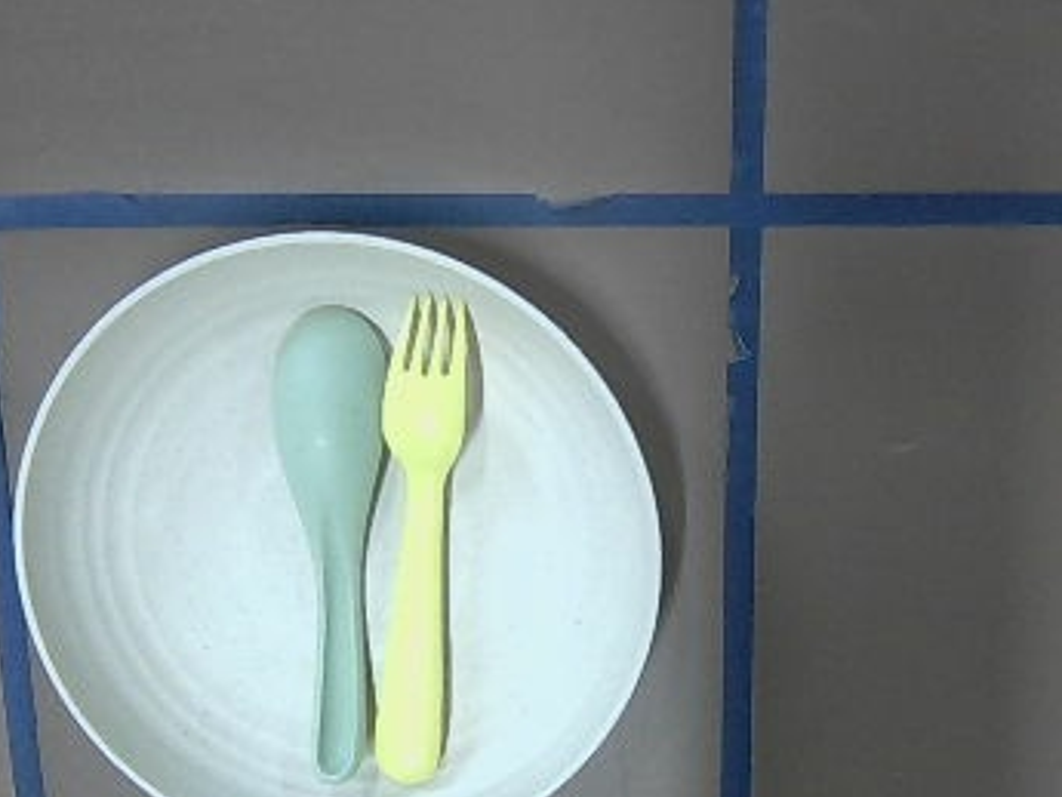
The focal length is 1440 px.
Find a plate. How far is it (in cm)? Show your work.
Location: (161, 552)
Edges: (16, 546), (660, 546)
Span in the image = 660 - 16 = 644 px
True span ≈ 19.7 cm
Distance from the camera = focal length * true span / span in the image = 1440 * 19.7 / 644 = 44.0 cm
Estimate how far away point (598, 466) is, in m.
0.452
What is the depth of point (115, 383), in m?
0.442
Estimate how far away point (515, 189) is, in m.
0.440
